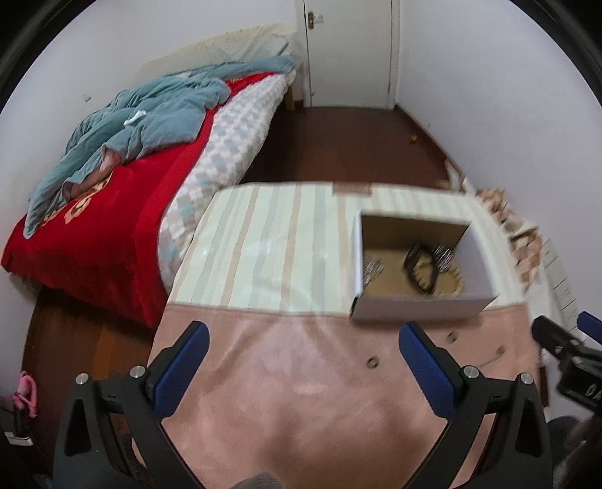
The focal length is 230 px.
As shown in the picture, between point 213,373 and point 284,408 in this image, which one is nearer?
point 284,408

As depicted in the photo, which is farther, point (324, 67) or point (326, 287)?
point (324, 67)

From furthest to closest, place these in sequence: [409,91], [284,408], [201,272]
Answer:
[409,91], [201,272], [284,408]

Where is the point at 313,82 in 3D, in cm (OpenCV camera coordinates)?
(10.1, -163.4, 173.7)

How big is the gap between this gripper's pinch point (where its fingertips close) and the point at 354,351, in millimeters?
151

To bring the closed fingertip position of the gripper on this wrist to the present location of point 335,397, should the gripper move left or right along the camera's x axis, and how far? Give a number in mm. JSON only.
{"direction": "right", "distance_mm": 36}

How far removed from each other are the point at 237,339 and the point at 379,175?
1185 mm

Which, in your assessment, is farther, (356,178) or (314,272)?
(356,178)

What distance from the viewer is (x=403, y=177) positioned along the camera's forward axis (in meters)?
1.16

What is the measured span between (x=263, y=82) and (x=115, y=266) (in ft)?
3.99

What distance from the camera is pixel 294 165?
126.7 centimetres

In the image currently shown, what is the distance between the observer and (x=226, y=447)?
18.1 centimetres

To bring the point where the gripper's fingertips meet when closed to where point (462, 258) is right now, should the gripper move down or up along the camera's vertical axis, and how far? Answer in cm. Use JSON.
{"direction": "up", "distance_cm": 3.0}

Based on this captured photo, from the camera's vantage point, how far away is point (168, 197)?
0.37 meters

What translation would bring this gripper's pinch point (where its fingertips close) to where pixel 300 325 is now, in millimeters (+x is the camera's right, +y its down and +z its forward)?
(-2, 49, 140)

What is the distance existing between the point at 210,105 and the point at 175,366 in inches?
33.23

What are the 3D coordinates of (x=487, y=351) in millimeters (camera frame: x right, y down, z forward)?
(251, 131, 218)

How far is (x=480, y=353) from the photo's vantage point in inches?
8.66

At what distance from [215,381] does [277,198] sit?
0.32 metres

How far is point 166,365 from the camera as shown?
0.07 m

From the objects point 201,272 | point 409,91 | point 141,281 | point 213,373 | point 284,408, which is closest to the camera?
point 284,408

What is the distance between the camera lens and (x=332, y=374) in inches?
9.17

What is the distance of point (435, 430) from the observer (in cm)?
17.5

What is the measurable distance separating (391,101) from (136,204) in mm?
2403

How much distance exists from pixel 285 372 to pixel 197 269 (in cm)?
20.1

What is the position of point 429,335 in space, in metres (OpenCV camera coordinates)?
(0.160, 0.101, 0.247)

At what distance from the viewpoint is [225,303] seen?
292 millimetres
